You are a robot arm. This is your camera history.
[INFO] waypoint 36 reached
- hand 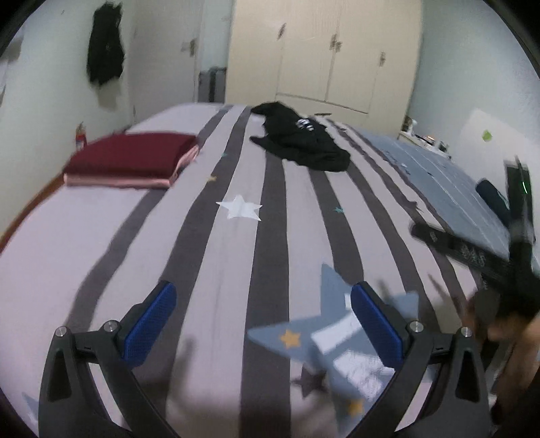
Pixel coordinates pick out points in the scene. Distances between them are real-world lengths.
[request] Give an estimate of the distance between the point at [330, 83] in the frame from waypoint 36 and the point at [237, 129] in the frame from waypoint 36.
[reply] Estimated: 1.143 metres.
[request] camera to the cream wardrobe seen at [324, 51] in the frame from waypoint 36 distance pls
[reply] I'd estimate 1.086 metres.
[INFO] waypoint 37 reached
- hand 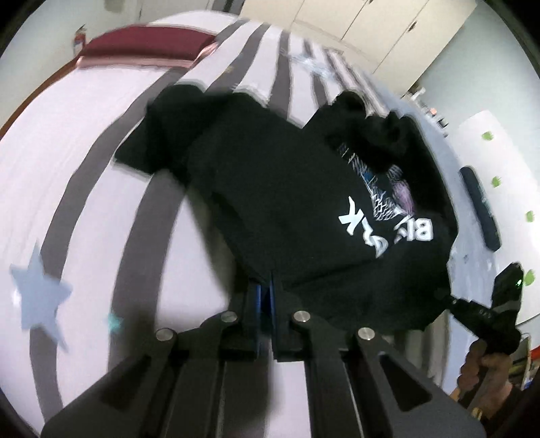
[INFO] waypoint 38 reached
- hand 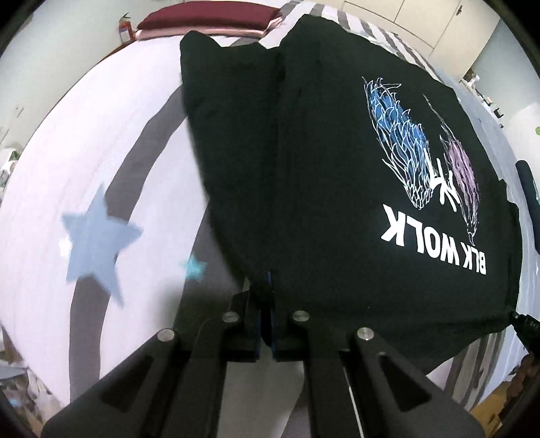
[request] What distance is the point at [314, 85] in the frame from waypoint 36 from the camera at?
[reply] Somewhere near 1.276 metres.
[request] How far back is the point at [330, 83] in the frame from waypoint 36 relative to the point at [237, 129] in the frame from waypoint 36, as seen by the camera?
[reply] by 0.657 metres
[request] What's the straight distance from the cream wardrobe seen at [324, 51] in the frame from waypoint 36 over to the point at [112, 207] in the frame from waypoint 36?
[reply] It comes to 1.606 metres.
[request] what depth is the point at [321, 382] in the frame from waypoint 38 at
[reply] Roughly 0.044 metres from the viewpoint.
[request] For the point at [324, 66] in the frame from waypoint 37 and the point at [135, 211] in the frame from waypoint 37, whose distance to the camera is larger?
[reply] It's the point at [324, 66] in the frame from waypoint 37.
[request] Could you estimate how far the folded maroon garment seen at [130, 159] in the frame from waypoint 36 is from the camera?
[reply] Somewhere near 0.307 metres.
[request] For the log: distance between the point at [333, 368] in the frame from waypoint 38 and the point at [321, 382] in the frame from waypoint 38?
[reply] 0.006 metres or so.
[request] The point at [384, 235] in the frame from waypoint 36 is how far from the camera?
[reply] 0.285 metres.
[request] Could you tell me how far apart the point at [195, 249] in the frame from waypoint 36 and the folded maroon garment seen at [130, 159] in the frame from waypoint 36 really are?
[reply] approx 0.231 metres
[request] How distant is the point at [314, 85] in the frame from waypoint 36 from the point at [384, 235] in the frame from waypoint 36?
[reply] It's about 1.436 metres.
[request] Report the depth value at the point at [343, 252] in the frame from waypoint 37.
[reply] 0.162 metres or so.
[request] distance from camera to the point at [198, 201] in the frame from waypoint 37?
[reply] Estimated at 0.193 metres.
